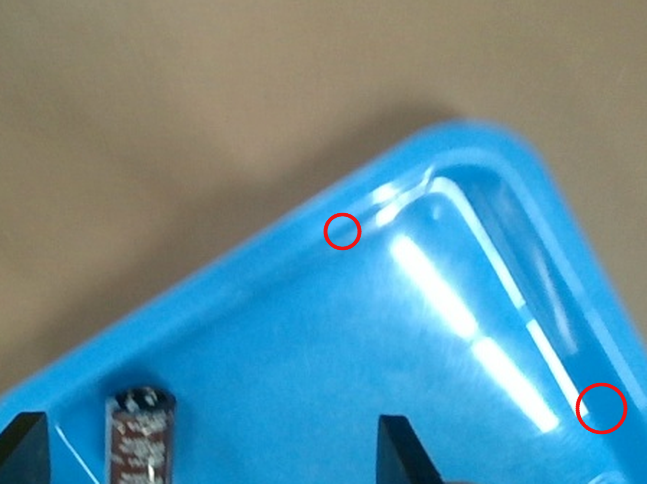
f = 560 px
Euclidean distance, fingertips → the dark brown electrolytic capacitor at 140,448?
3.1in
